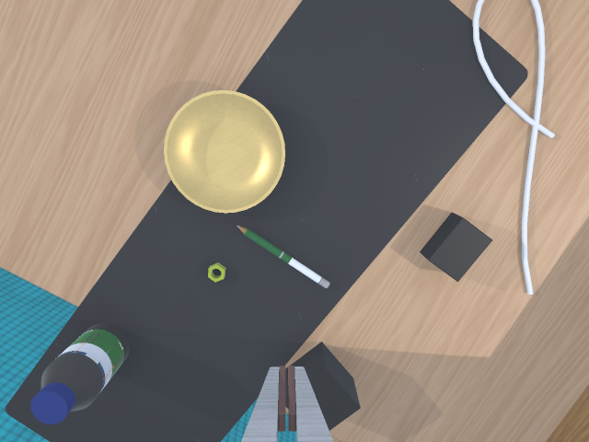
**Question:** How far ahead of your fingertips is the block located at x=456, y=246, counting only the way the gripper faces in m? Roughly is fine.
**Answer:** About 0.27 metres, forward only.

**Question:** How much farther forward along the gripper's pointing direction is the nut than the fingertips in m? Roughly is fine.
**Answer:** 0.30 metres more.

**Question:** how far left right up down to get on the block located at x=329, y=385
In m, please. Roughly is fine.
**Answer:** Move 0.04 metres to the right and 0.15 metres down to align with the block located at x=329, y=385.

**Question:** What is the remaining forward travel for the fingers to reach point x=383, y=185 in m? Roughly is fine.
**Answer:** About 0.30 metres along the axis.

